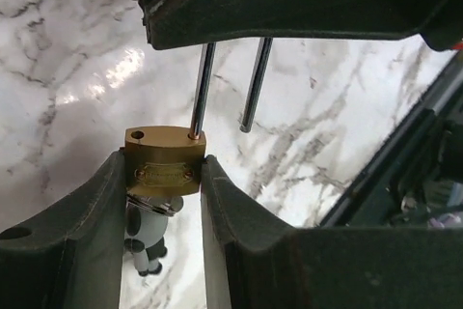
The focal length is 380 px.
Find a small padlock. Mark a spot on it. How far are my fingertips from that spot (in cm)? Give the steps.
Where the fingertips would meet: pixel (165, 163), depth ≈ 14.9 cm
Small padlock: pixel (165, 158), depth ≈ 13.6 cm
Ahead = object depth - fingertip depth = 13.6 - 14.9 = -1.3 cm
Right of the fingertips ≈ 0.0 cm
Down from the fingertips ≈ -0.3 cm
Straight-line distance = sqrt(ahead^2 + right^2 + down^2) = sqrt((-1.3)^2 + 0.0^2 + (-0.3)^2) = 1.3 cm
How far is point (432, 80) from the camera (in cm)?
39.1
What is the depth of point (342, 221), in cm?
32.6
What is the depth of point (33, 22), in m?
0.15
